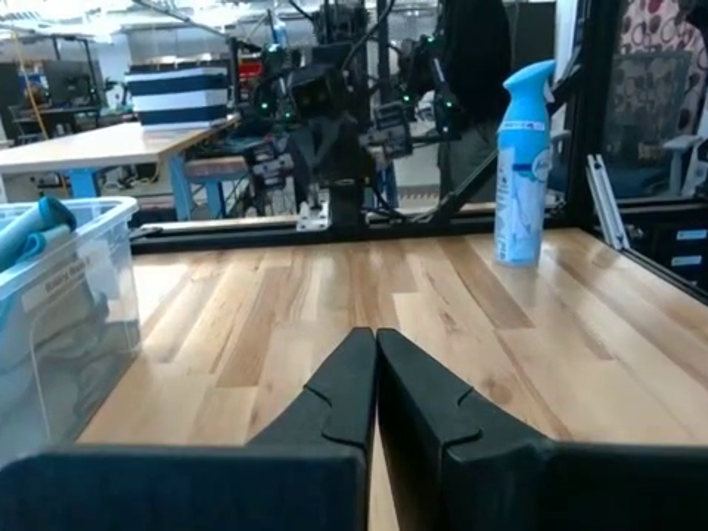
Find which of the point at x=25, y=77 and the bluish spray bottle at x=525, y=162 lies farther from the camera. The point at x=25, y=77 is deeper.
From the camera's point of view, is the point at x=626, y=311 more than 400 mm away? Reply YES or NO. YES
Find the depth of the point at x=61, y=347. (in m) Close to 0.340 m.
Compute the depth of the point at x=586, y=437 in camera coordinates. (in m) About 0.332 m.
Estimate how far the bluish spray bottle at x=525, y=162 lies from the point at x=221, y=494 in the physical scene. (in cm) 60.0 cm
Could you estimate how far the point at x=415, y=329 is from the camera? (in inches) Around 19.1 in.
